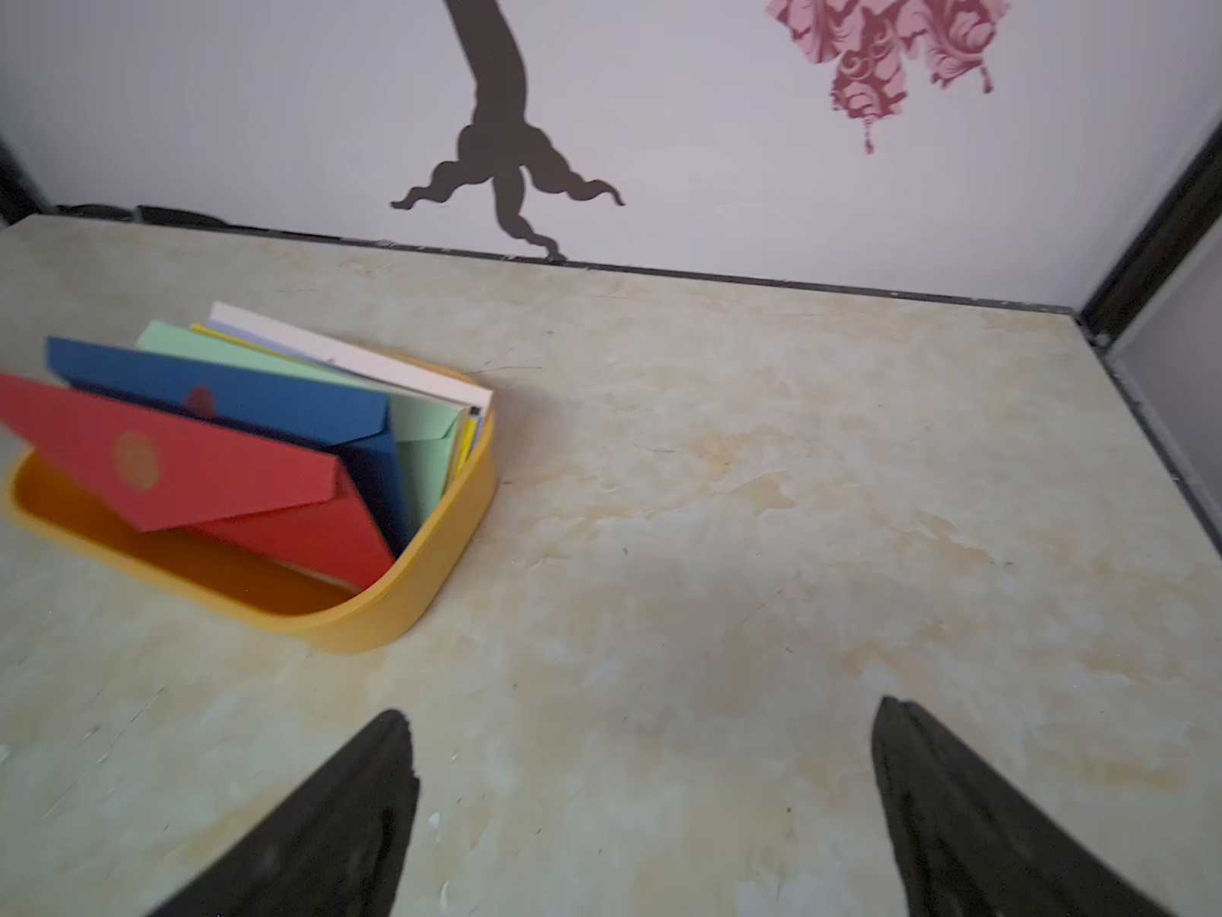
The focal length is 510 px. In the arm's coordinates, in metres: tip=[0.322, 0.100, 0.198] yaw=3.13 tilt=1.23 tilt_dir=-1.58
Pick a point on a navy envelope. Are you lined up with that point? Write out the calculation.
Navy envelope: pixel (336, 418)
Spot straight below the gripper: (650, 871)
Offset right in the picture ≈ -0.147 m
Offset up in the picture ≈ 0.142 m
Picture right, in the arm's axes = (cos(yaw), sin(yaw)) = (cos(3.13), sin(3.13)) = (-1.000, 0.012)
Picture up, in the arm's axes = (-sin(yaw), cos(yaw)) = (-0.012, -1.000)
Move = offset right · picture right + offset up · picture up = -0.147 · (-1.000, 0.012) + 0.142 · (-0.012, -1.000) = (0.145, -0.144) m
Target = tip + move = (0.322, 0.100) + (0.145, -0.144) = (0.467, -0.044) m
Length of the move = √(0.145² + (-0.144)²) = 0.204 m
Lined up (within 0.02 m)? 0.204 ≥ 0.02, so no
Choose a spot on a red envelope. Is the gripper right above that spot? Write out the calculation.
Red envelope: pixel (264, 494)
Spot straight below the gripper: (650, 871)
Offset right in the picture ≈ -0.168 m
Offset up in the picture ≈ 0.109 m
Picture right, in the arm's axes = (cos(yaw), sin(yaw)) = (cos(3.13), sin(3.13)) = (-1.000, 0.012)
Picture up, in the arm's axes = (-sin(yaw), cos(yaw)) = (-0.012, -1.000)
Move = offset right · picture right + offset up · picture up = -0.168 · (-1.000, 0.012) + 0.109 · (-0.012, -1.000) = (0.167, -0.111) m
Target = tip + move = (0.322, 0.100) + (0.167, -0.111) = (0.489, -0.011) m
Length of the move = √(0.167² + (-0.111)²) = 0.201 m
Lined up (within 0.02 m)? 0.201 ≥ 0.02, so no
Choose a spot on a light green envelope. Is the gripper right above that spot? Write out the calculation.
Light green envelope: pixel (428, 422)
Spot straight below the gripper: (650, 871)
Offset right in the picture ≈ -0.120 m
Offset up in the picture ≈ 0.169 m
Picture right, in the arm's axes = (cos(yaw), sin(yaw)) = (cos(3.13), sin(3.13)) = (-1.000, 0.012)
Picture up, in the arm's axes = (-sin(yaw), cos(yaw)) = (-0.012, -1.000)
Move = offset right · picture right + offset up · picture up = -0.120 · (-1.000, 0.012) + 0.169 · (-0.012, -1.000) = (0.118, -0.170) m
Target = tip + move = (0.322, 0.100) + (0.118, -0.170) = (0.440, -0.070) m
Length of the move = √(0.118² + (-0.170)²) = 0.207 m
Lined up (within 0.02 m)? 0.207 ≥ 0.02, so no
